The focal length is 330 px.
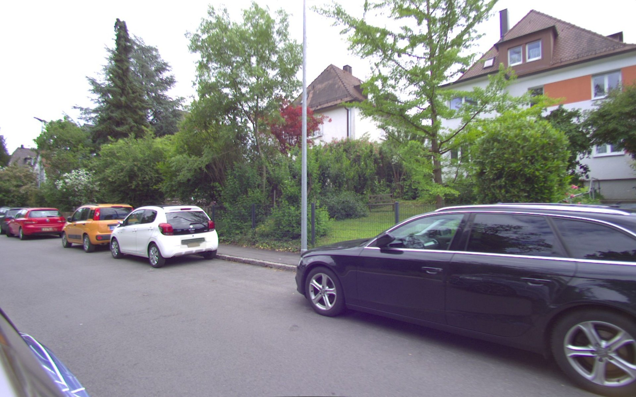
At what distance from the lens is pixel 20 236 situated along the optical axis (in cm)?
1520

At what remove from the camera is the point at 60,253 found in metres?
10.7

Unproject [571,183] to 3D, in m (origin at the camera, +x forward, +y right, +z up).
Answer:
(6.74, 5.26, 0.27)

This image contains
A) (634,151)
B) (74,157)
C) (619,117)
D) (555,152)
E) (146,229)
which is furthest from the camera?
(74,157)

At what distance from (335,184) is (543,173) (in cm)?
887

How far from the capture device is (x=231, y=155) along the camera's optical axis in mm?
14493

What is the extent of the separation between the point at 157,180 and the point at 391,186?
45.4ft

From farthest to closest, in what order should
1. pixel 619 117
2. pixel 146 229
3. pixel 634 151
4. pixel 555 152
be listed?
1. pixel 634 151
2. pixel 619 117
3. pixel 146 229
4. pixel 555 152

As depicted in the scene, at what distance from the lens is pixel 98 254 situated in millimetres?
10111

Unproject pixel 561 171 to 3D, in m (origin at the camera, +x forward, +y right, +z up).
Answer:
(6.45, 4.86, 0.50)

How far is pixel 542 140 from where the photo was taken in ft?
21.1

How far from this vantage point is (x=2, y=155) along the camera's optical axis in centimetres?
3383

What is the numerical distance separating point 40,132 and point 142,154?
492 inches

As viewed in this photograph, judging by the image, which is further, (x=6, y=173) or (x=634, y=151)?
(x=6, y=173)

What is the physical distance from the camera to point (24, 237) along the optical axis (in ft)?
49.5

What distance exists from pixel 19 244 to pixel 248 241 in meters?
10.3

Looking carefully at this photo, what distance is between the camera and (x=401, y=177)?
2064 centimetres

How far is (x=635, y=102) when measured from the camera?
1151 cm

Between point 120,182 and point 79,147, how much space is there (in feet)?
27.7

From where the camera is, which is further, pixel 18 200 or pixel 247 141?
pixel 18 200

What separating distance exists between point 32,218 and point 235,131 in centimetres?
1128

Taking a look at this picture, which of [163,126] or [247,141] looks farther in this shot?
[163,126]

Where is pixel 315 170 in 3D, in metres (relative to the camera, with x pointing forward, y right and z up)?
(10.27, 0.08, 0.81)
